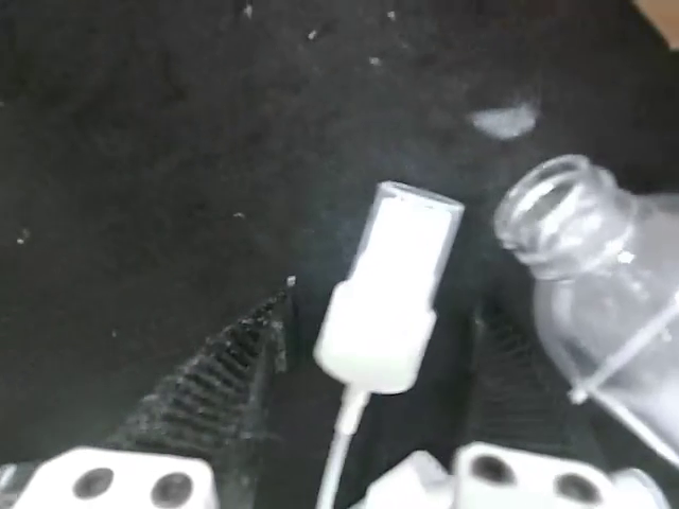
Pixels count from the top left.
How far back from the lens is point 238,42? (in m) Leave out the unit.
0.108
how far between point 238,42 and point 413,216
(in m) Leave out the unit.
0.056
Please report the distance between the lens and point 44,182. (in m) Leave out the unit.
0.121
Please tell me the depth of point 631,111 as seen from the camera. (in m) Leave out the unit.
0.107
